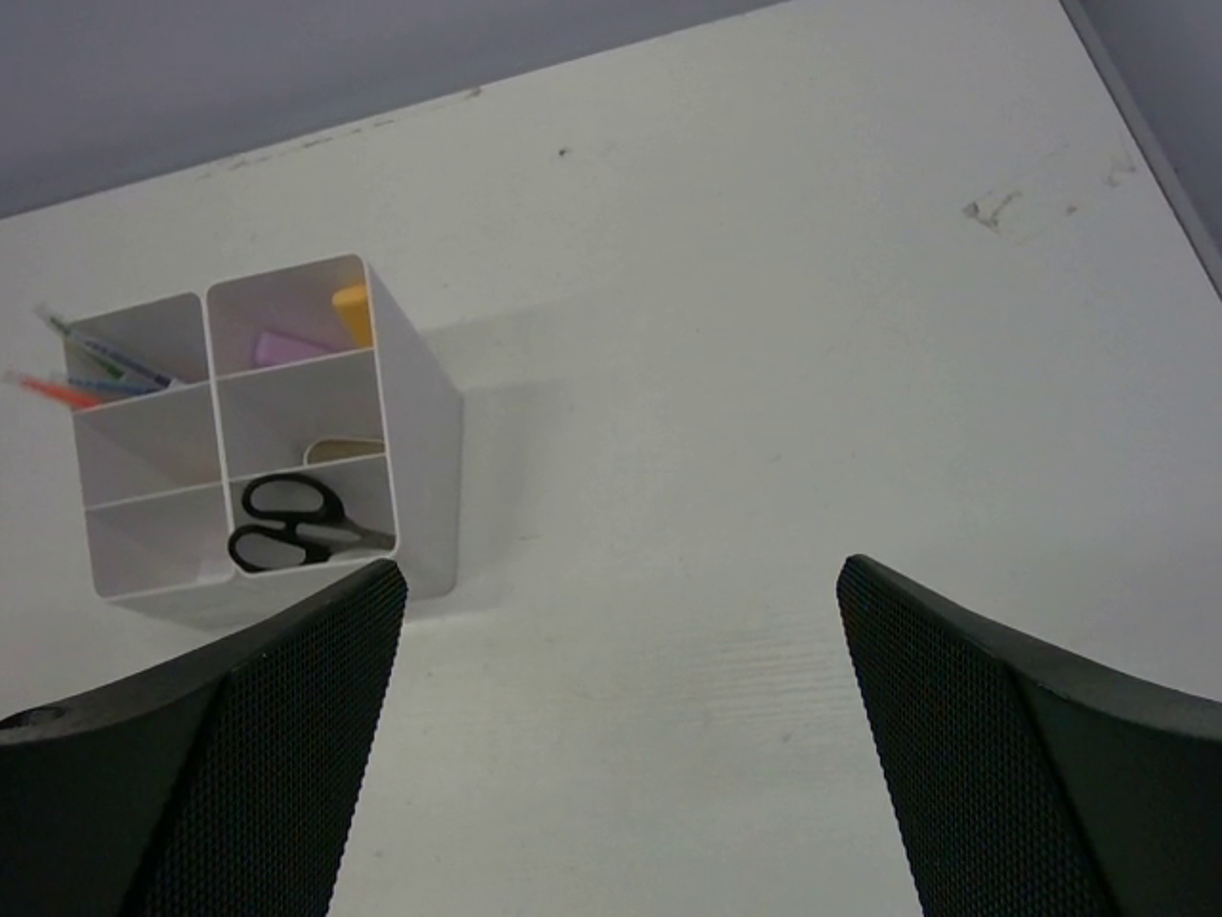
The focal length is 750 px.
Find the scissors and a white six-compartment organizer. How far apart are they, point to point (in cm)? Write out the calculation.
Scissors: pixel (316, 545), depth ≈ 40.4 cm
White six-compartment organizer: pixel (167, 459), depth ≈ 46.4 cm
Offset across the image ≈ 12.8 cm
Depth offset = 46.4 - 40.4 = 6.0 cm
Distance = sqrt(offset across the image^2 + depth offset^2) = sqrt(12.8^2 + 6.0^2) = 14.1 cm
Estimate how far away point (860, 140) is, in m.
0.510
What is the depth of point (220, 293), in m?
0.401
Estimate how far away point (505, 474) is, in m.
0.463
